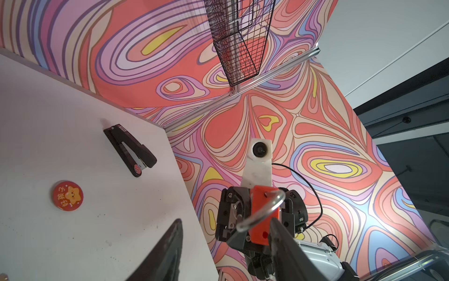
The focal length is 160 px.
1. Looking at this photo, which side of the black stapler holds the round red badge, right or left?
left
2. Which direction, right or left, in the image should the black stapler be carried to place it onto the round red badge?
left
